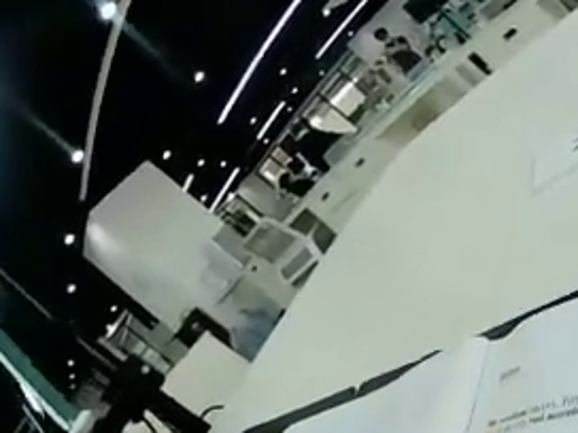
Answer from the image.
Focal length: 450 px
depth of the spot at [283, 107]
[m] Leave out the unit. 5.533
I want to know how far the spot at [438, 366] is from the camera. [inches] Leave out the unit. 6.9
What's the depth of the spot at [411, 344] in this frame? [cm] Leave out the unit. 22.8
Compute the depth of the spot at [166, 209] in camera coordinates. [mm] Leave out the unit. 4693
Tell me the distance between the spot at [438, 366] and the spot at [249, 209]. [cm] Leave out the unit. 521.5
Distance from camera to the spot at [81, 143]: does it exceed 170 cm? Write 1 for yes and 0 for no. 1
